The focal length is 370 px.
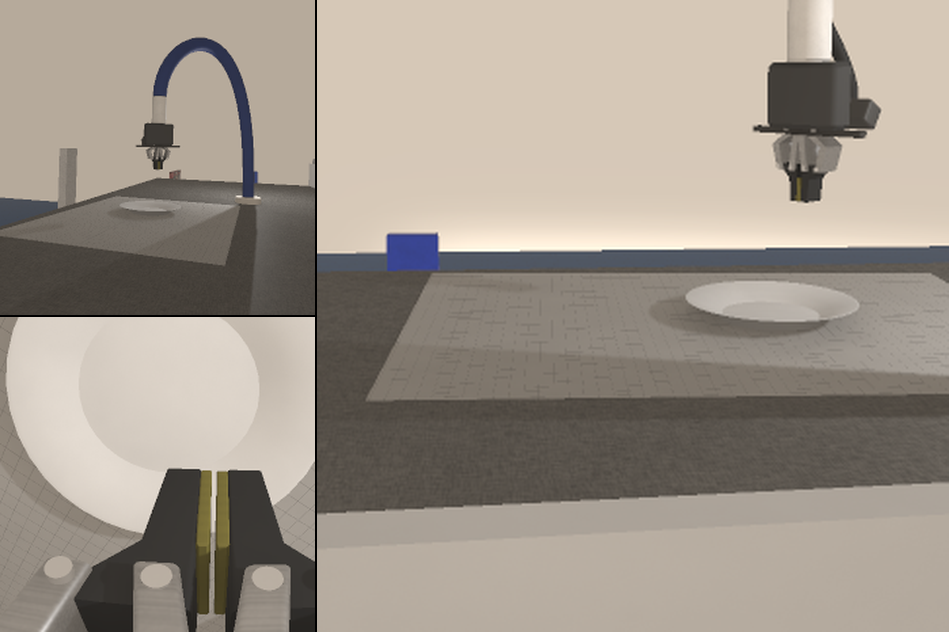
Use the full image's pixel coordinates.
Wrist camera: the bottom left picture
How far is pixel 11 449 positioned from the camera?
0.758 ft

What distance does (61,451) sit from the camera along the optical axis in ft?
0.69

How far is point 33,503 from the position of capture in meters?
0.25

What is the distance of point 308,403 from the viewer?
17.4 cm

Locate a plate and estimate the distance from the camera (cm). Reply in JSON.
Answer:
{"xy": [167, 369], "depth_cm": 18.6}

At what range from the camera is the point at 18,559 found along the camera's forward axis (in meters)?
0.29

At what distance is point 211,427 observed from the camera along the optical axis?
0.20 meters
